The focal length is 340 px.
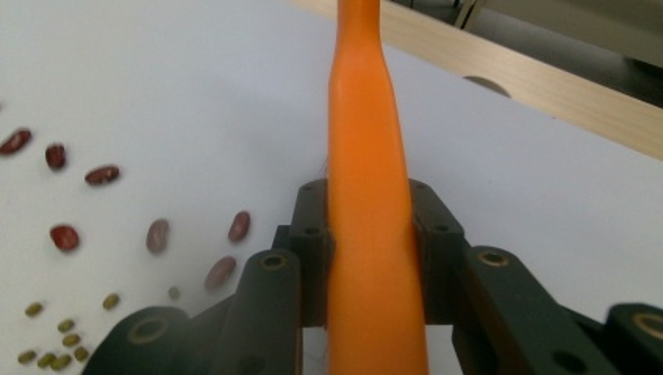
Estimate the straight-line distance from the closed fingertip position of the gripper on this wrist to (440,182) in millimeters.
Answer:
94

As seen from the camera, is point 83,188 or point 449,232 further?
point 83,188

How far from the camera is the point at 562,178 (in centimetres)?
20.2

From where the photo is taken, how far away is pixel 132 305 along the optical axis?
135 millimetres

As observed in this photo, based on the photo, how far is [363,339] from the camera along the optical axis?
0.069 m

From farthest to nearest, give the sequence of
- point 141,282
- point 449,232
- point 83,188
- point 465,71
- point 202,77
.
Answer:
point 465,71 > point 202,77 > point 83,188 > point 141,282 > point 449,232

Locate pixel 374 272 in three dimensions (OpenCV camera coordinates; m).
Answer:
(0.009, 0.019, 0.074)

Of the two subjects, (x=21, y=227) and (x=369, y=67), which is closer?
(x=369, y=67)

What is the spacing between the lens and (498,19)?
119.6 cm

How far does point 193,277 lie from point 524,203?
175mm

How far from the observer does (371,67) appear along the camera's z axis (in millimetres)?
88

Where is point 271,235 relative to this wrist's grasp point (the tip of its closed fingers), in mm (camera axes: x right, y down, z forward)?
(-37, 16, 47)

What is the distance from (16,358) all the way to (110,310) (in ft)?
0.100

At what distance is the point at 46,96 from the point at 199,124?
3.47 inches

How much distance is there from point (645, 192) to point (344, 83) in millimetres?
221

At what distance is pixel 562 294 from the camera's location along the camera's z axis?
0.527ft

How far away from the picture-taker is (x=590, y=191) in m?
0.199

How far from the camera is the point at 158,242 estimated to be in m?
0.150

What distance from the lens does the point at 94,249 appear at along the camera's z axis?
0.480 feet

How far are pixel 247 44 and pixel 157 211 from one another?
13.9 cm

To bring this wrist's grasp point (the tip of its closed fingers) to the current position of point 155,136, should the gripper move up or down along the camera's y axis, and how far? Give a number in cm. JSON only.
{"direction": "up", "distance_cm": 3.4}

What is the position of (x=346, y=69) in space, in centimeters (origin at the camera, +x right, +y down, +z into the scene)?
(0.4, -3.0, 8.8)

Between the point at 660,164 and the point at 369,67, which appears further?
the point at 660,164

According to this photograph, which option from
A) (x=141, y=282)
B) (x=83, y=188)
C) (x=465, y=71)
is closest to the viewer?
(x=141, y=282)

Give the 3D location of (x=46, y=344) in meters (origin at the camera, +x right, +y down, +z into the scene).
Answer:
(-0.105, 0.058, 0.125)

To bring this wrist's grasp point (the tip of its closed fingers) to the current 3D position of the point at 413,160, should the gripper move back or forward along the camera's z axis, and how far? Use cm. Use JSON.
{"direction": "forward", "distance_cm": 8.4}

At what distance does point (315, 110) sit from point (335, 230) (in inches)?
5.58
